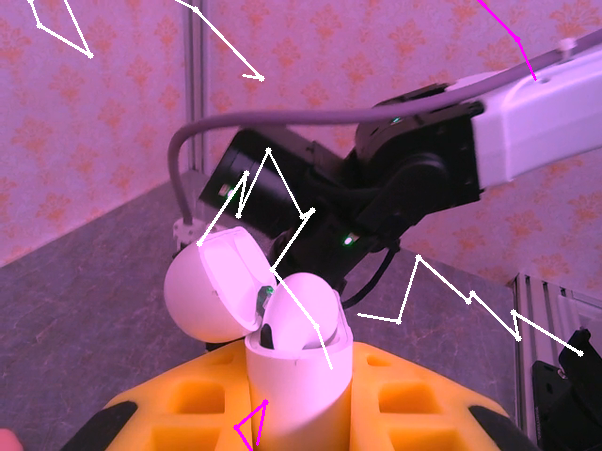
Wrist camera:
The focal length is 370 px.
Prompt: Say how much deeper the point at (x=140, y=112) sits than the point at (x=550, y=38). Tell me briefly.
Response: 185 mm, approximately.

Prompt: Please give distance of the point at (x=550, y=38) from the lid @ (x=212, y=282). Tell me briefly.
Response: approx 636 mm

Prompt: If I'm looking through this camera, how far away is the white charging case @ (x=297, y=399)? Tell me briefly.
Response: It's 65 mm away.

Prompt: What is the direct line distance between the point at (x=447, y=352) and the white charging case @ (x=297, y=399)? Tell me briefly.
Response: I'd say 509 mm.

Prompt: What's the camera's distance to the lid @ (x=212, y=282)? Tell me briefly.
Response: 81 mm or so.

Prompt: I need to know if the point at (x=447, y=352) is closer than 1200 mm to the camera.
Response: yes

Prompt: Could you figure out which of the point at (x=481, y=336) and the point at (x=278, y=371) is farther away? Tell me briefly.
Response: The point at (x=481, y=336) is farther.

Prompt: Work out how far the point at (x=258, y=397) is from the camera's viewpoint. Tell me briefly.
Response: Estimated at 67 mm.

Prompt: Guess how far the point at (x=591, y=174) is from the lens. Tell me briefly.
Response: 561 mm or so.

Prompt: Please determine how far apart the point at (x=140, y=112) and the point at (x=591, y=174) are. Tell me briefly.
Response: Roughly 773 mm.

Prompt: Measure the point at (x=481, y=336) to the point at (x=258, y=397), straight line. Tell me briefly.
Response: Best guess: 561 mm.

